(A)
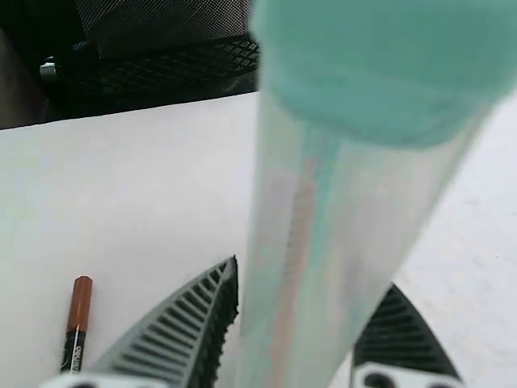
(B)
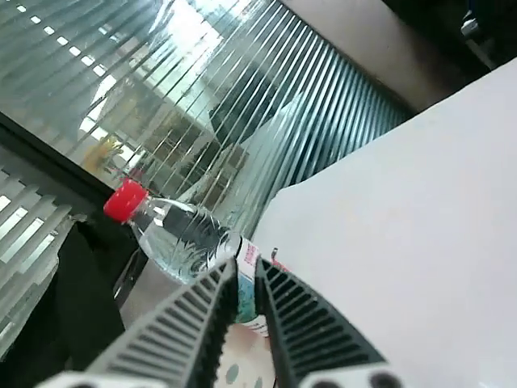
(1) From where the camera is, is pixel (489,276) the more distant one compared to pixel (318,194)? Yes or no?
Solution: No
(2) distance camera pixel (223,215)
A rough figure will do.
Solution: 29 in, roughly.
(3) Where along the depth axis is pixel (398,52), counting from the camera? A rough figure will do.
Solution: I'd estimate 43 in.
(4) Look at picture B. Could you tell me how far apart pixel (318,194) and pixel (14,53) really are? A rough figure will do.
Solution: Somewhere around 22 in.
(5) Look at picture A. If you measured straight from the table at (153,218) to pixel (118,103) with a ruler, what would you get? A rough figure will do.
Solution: Estimated: 19 in.
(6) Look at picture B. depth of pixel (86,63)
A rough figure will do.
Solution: Maybe 27 in.
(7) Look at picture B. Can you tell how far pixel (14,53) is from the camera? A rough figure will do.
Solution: 24 in or so.
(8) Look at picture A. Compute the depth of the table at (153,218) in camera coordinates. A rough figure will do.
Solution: The camera is 11 in from the table at (153,218).
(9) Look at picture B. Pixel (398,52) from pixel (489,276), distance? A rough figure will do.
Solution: Close to 39 in.
